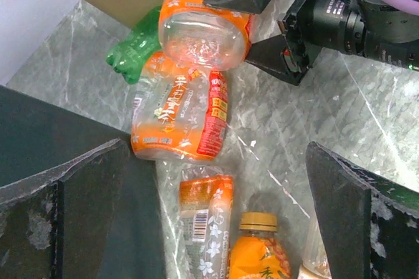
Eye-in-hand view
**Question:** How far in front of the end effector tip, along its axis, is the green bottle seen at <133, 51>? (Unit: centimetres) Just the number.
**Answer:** 24.7

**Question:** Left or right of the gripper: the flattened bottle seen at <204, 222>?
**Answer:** left

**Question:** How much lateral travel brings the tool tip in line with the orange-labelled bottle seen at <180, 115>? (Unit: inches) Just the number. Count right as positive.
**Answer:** -2.1

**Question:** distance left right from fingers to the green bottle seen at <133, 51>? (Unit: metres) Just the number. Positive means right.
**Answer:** -0.126

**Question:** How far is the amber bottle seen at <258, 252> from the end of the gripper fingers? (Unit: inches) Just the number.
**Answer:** 8.0

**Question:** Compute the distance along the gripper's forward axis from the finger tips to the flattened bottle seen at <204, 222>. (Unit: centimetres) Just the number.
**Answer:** 3.3

